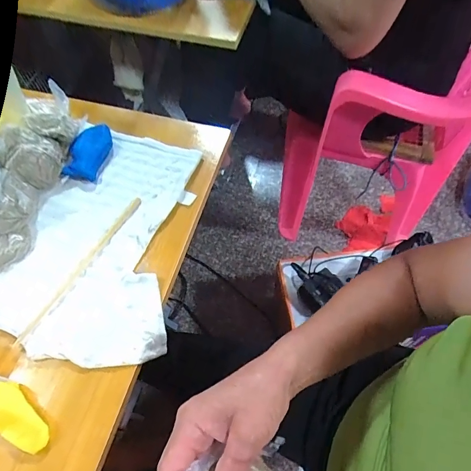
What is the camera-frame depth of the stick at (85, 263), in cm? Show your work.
Edges: (139, 198), (15, 345)
Real size across the view ≈ 23.2 cm
Apparent size = √((139 − 15)² + (345 − 198)²) = 192 px
Focal length ≈ 350 px
Distance from the camera = focal length × real size / apparent size = 350 × 23.2 / 192 = 42.3 cm
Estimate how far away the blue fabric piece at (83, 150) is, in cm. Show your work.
Edges: (101, 124), (81, 181)
Real size across the view ≈ 8.4 cm
Apparent size = √((101 − 81)² + (181 − 124)²) = 60 px
Distance from the camera = focal length × real size / apparent size = 350 × 8.4 / 60 = 49.0 cm
